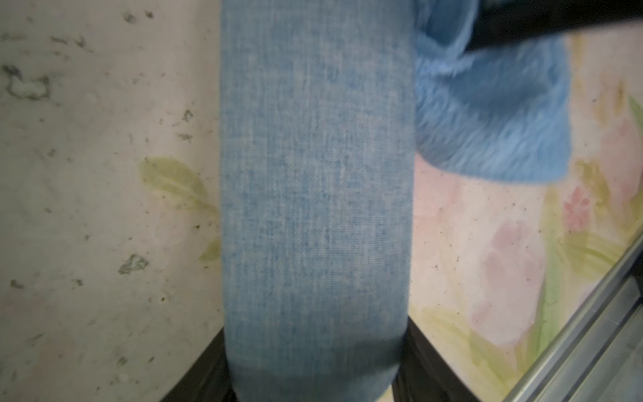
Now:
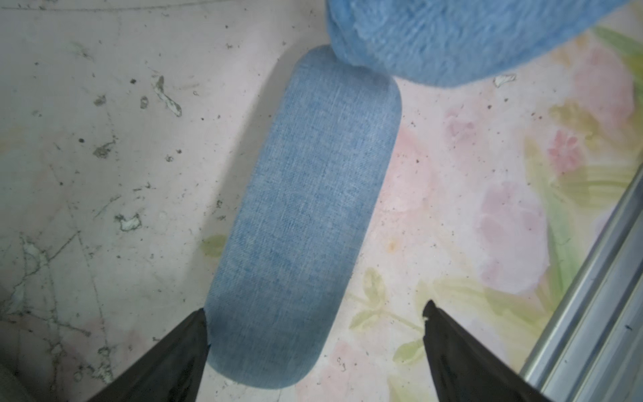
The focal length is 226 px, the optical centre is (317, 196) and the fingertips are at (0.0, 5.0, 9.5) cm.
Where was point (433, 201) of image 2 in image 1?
[449, 215]
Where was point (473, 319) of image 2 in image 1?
[451, 362]
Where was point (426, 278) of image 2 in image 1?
[416, 303]
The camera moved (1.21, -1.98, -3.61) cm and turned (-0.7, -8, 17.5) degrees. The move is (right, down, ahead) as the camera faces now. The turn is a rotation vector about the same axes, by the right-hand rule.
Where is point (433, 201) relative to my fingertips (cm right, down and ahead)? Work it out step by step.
Same point in image 1: (449, 215)
Lens distortion: small
Corrected for the turn = (449, 215) rotated by (0.7, 8, -17.5) degrees = (494, 164)
Disparity in x = 494 - 433 = 61 px
Pixels from centre = 494 - 317 = 177 px
Depth = (focal length × move right - pixels from centre × move ahead) / disparity = (226 × 1.21 - 177 × (-3.61)) / 61 = (273.46 - (-638.97)) / 61 = 912.43 / 61 = 15.0 cm
Right of the camera = (x - centre x) × depth / focal length = (433 - 317) × 15.0 / 226 = 7.7 cm
Down from the camera = (y - centre y) × depth / focal length = (201 - 196) × 15.0 / 226 = 0.3 cm
From the fingertips = (right, down, depth) - fingertips = (7.7, 0.3, 15.0) - (0.0, 5.0, 9.5) = (7.7, -4.7, 5.5) cm
Would closing now pinch that exact spot? no
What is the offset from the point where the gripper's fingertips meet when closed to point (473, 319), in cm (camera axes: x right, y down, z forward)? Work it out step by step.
Same point in image 1: (451, 362)
Lens distortion: small
Corrected for the turn = (451, 362) rotated by (0.7, 8, -17.5) degrees = (547, 319)
Disparity in x = 547 - 473 = 74 px
Pixels from centre = 547 - 317 = 230 px
Depth = (focal length × move right - pixels from centre × move ahead) / disparity = (226 × 1.21 - 230 × (-3.61)) / 74 = (273.46 - (-830.3)) / 74 = 1103.76 / 74 = 14.9 cm
Right of the camera ≈ 10.3 cm
Down from the camera ≈ 7.6 cm
From the fingertips = (right, down, depth) - fingertips = (10.3, 7.6, 14.9) - (0.0, 5.0, 9.5) = (10.3, 2.6, 5.4) cm
Would closing now pinch that exact spot? no
